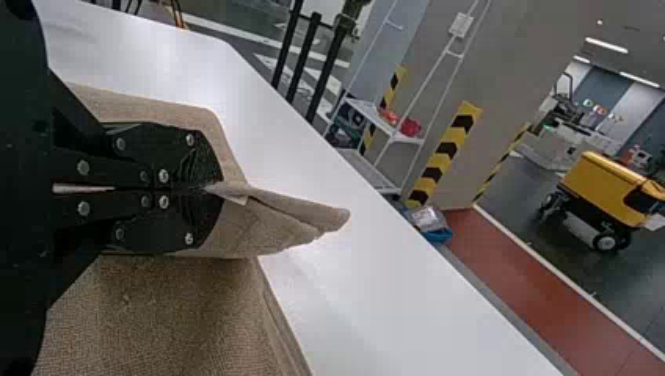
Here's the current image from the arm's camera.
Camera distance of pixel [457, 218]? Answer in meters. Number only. 2.58
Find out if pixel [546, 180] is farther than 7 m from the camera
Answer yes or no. no
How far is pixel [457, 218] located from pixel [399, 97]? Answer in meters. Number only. 1.01
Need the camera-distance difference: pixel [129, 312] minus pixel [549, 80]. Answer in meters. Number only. -2.06
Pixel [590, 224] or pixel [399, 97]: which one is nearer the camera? pixel [399, 97]
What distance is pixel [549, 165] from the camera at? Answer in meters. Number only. 5.93
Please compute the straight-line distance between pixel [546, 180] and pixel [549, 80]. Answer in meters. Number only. 3.10
